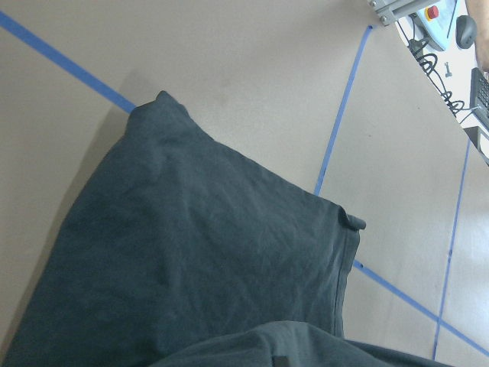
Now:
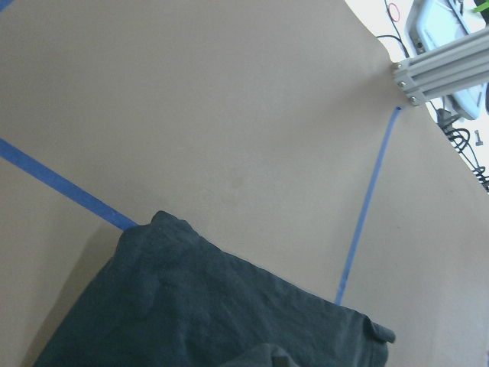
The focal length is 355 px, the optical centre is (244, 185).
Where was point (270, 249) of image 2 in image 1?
[257, 143]
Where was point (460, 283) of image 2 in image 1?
[424, 190]
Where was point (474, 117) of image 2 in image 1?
[443, 47]
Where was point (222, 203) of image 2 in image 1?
[213, 99]
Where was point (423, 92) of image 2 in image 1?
[393, 11]
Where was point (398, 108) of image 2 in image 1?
[370, 27]
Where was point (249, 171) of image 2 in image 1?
[235, 73]
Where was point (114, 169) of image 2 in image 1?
[118, 60]
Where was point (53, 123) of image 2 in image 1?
[62, 14]
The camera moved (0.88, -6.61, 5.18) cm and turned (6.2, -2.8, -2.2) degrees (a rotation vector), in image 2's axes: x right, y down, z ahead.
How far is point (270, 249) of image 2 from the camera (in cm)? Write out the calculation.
Match in image 1: (257, 143)
Lens distortion: small
Corrected for the turn = (257, 143) rotated by (-6.2, 2.8, 2.2) degrees = (275, 182)
Parallax in y = 182 - 249 = -67 px
Pixels from centre = 182 - 185 = -3 px
Depth = (focal length * move down - pixels from centre * move ahead) / parallax = (355 * (-6.61) - (-3) * 5.18) / (-67) = (-2346.55 - (-15.54)) / (-67) = -2331.01 / (-67) = 34.8 cm
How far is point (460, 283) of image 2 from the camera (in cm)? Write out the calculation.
Match in image 1: (424, 190)
Lens distortion: small
Corrected for the turn = (424, 190) rotated by (-6.2, 2.8, 2.2) degrees = (447, 237)
Parallax in y = 237 - 283 = -46 px
Pixels from centre = 237 - 185 = 52 px
Depth = (focal length * move down - pixels from centre * move ahead) / parallax = (355 * (-6.61) - 52 * 5.18) / (-46) = (-2346.55 - 269.36) / (-46) = -2615.91 / (-46) = 56.9 cm
